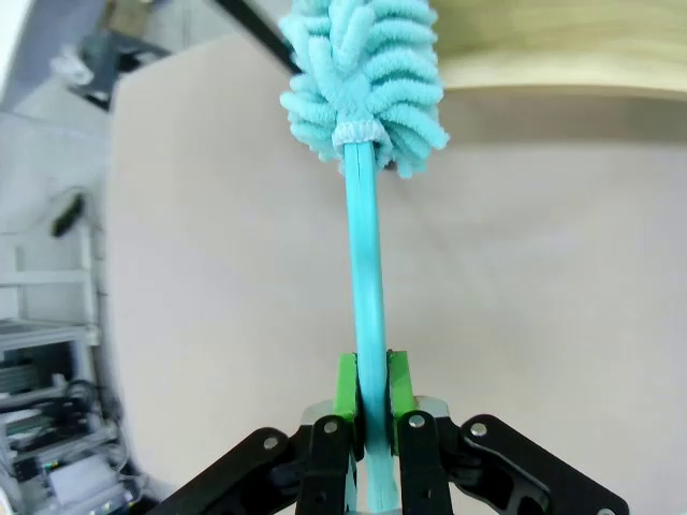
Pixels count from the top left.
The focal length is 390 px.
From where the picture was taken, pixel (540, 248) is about 13in away.
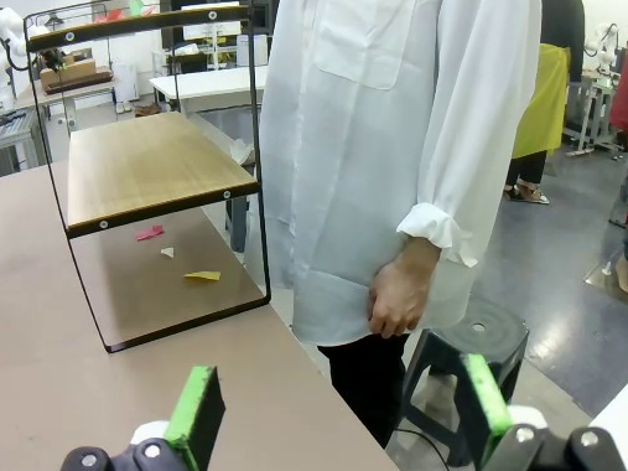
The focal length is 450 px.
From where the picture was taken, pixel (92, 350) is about 18in away.
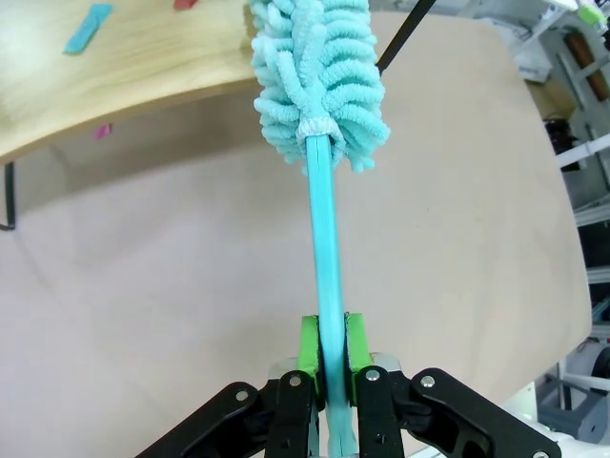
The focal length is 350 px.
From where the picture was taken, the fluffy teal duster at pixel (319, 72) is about 5in away.
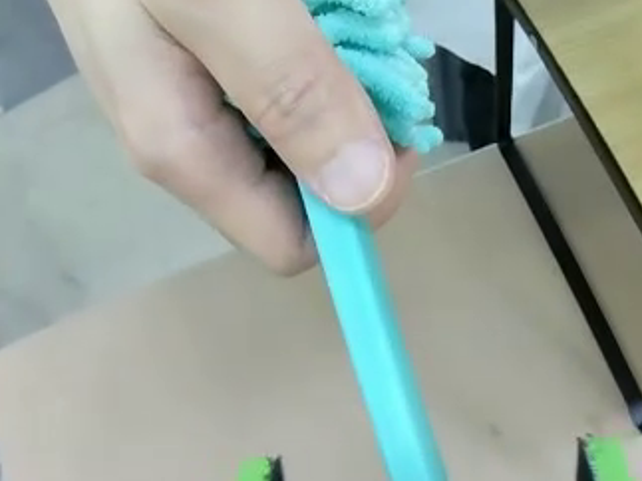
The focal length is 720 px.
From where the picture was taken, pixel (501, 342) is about 16in away.
